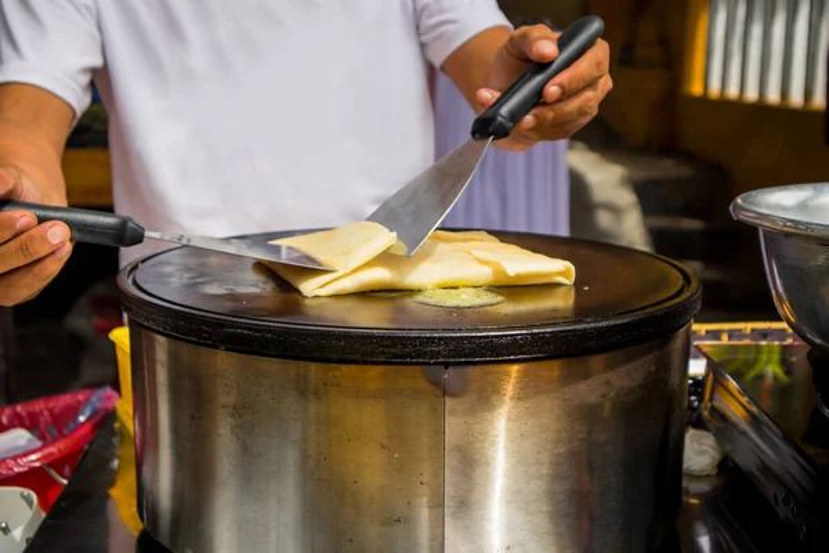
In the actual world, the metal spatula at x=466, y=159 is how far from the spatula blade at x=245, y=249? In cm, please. I get 17.5 centimeters.
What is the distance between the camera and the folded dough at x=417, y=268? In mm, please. 957 millimeters.
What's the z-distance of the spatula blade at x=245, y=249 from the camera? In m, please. Looks like 0.955 meters.
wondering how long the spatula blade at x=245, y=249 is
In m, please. I'd guess 0.132 meters.
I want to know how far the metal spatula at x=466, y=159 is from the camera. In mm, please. Looks like 1009 millimeters.
